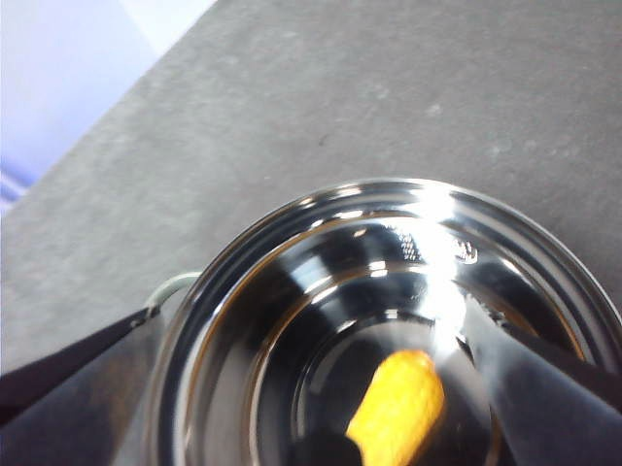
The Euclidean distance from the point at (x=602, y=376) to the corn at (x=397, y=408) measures 17 cm.
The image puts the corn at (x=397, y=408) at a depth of 24 cm.
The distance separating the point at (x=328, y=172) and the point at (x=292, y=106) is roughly 12 cm.
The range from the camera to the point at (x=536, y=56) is 44 cm.
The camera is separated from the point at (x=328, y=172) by 45 cm.
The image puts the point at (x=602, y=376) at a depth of 9 cm.
